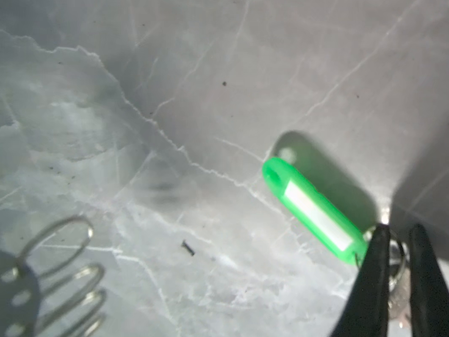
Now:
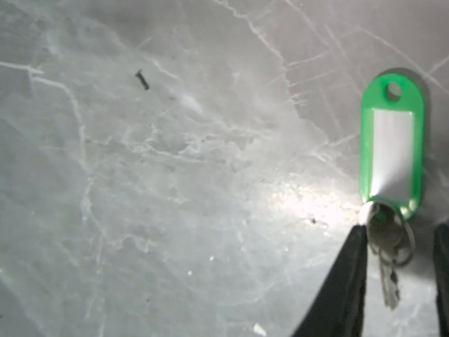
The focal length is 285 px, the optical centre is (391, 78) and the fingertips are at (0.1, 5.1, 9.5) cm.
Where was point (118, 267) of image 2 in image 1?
out of view
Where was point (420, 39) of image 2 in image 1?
[392, 179]
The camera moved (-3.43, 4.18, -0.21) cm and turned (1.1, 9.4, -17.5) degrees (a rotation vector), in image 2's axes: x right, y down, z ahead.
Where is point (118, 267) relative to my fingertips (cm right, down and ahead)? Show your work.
Match in image 1: out of view, so can't triangulate
Depth ≈ 12.9 cm
Right of the camera ≈ -12.4 cm
Down from the camera ≈ 8.0 cm
Offset = (right, down, depth) − fingertips = (-12.4, 8.0, 12.9) − (0.1, 5.1, 9.5) = (-12.5, 2.9, 3.4) cm
Is that point where the fingertips would close? no
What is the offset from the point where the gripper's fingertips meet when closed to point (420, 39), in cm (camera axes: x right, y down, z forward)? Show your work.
Match in image 1: (392, 179)
Lens distortion: small
Without the rotation = (392, 179) rotated by (-1.1, -9.4, 17.5) degrees = (313, 176)
Shift in y = 176 − 39 = 137 px
Pixels from centre = 176 − 78 = 98 px
Depth = (focal length × move down − pixels from centre × move ahead) / shift = (285 × 4.18 − 98 × (-0.21)) / 137 = (1191.3 − (-20.58)) / 137 = 1211.88 / 137 = 8.8 cm
Right of the camera = (x − centre x) × depth / focal length = (420 − 391) × 8.8 / 285 = 0.9 cm
Down from the camera = (y − centre y) × depth / focal length = (39 − 78) × 8.8 / 285 = -1.2 cm
Offset = (right, down, depth) − fingertips = (0.9, -1.2, 8.8) − (0.1, 5.1, 9.5) = (0.8, -6.3, -0.7) cm
Is that point where the fingertips would close? no
